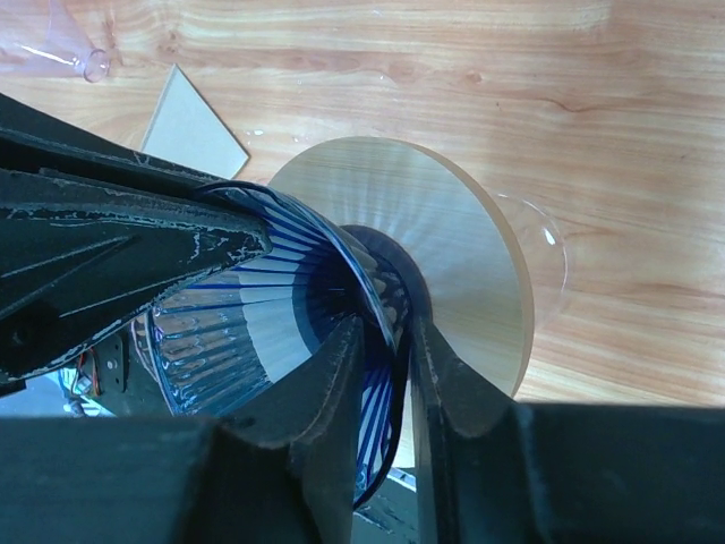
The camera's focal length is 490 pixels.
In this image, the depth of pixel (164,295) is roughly 14.5 cm.
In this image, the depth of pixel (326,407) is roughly 8.0 cm.
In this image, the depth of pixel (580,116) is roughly 25.2 cm.
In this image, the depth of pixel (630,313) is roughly 25.5 cm.
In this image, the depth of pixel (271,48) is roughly 35.9 cm.
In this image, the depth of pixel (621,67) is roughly 23.7 cm.
